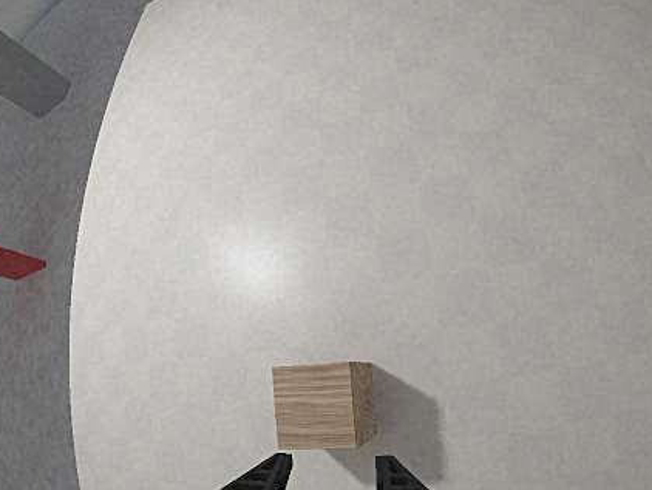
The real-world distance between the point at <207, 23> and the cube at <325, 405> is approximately 20.4 inches.
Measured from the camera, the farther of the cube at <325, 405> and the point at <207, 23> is the point at <207, 23>.
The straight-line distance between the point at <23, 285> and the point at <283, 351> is 83.4 inches.
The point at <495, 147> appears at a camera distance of 10.9 inches.
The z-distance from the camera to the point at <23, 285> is 65.0 inches.
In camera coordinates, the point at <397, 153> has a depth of 11.9 inches.
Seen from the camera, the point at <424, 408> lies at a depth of 9.3 inches.
